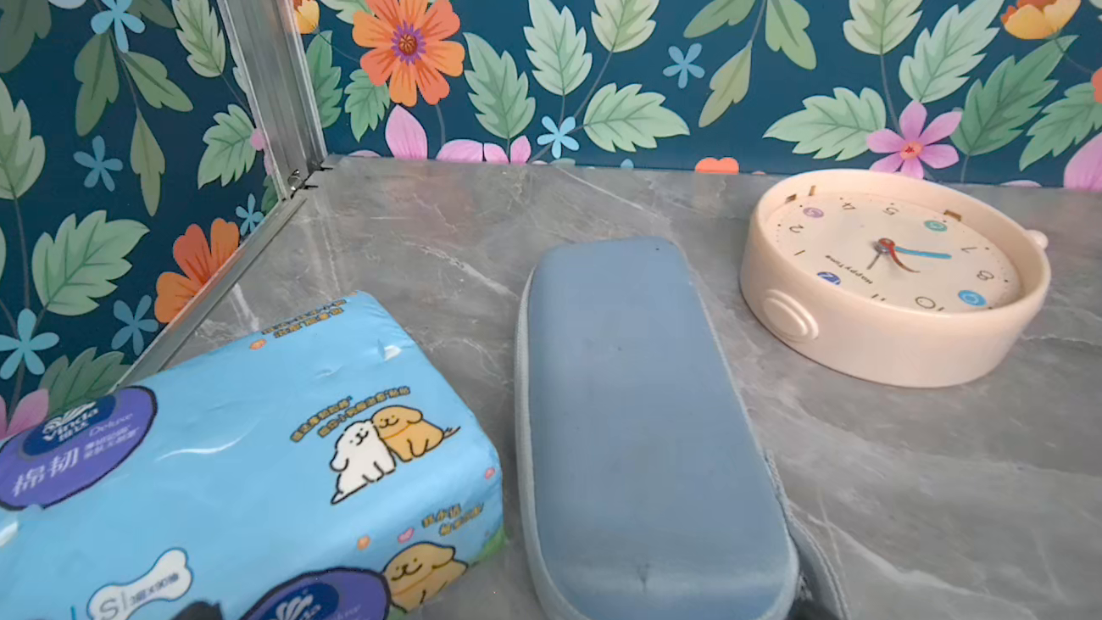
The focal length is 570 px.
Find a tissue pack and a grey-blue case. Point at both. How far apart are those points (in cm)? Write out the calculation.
Tissue pack: at (282, 482), depth ≈ 16.7 cm
Grey-blue case: at (655, 534), depth ≈ 16.6 cm
Difference in the image plane ≈ 11.0 cm
Depth difference = 16.7 − 16.6 = 0.1 cm
Straight-line distance = √(difference in the image plane² + depth difference²) = √(11.0² + 0.1²) = 11.0 cm
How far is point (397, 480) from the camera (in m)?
0.17
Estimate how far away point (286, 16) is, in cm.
44.4
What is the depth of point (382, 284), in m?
0.34
